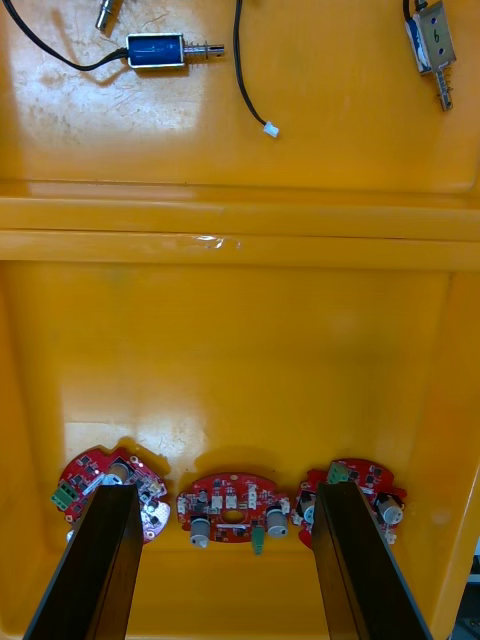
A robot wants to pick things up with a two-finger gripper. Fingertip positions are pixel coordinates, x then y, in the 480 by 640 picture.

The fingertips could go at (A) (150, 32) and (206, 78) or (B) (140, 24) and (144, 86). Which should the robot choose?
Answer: B

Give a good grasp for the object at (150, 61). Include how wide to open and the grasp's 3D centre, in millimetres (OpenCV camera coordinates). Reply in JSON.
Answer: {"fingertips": [[176, 16], [180, 92]], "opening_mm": 37, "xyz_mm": [-29, -141, 216]}

